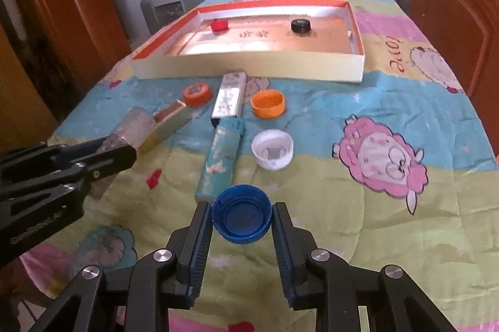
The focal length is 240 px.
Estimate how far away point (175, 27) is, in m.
0.387
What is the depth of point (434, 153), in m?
0.157
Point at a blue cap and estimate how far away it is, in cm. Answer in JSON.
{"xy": [242, 211], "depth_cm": 12.1}
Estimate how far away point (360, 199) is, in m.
0.147
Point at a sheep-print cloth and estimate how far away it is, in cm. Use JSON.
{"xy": [391, 175], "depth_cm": 15.3}
